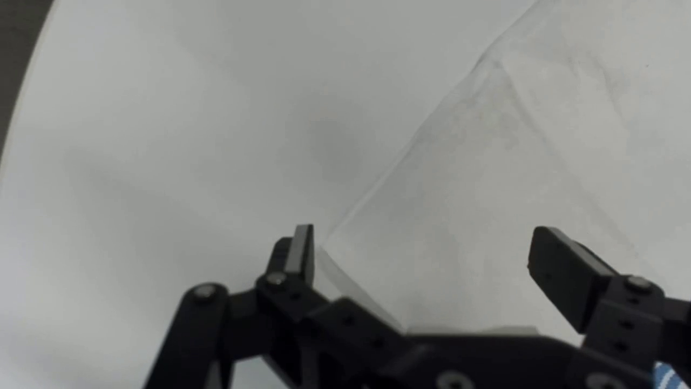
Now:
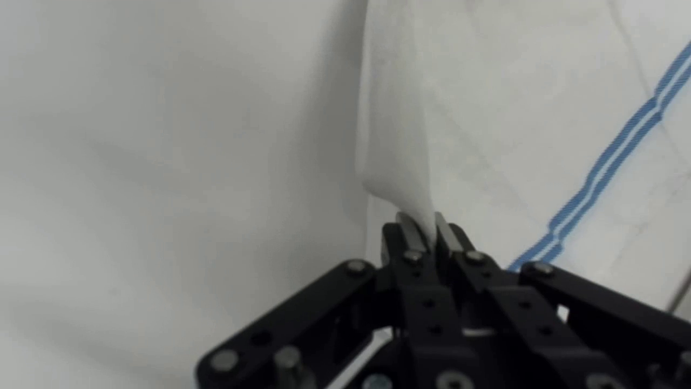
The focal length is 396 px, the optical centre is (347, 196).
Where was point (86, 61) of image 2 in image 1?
[275, 171]
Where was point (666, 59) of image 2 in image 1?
out of view
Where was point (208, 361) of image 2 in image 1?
on the gripper
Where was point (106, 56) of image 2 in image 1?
[291, 167]
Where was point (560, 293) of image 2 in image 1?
on the gripper
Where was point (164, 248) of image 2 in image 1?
hidden
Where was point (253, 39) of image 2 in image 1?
[416, 144]
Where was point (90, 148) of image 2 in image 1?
[270, 248]
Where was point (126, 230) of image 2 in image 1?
hidden
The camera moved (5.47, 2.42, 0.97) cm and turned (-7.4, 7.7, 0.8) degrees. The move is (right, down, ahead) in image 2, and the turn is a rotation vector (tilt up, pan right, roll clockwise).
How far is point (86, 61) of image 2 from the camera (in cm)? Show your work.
In image 1: (275, 171)
Lens distortion: small
Corrected for the turn = (275, 171) rotated by (7.4, -7.7, -0.8) degrees = (216, 119)
Shift in x = 216 - 86 = 130 px
Pixels from centre = 216 - 347 = -131 px
Depth = (focal length * move right - pixels from centre * move ahead) / shift = (396 * 5.47 - (-131) * 0.97) / 130 = (2166.12 - (-127.07)) / 130 = 2293.19 / 130 = 17.6 cm
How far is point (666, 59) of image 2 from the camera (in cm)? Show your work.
In image 1: out of view, so can't triangulate
Depth by eye ~ 29.7 cm
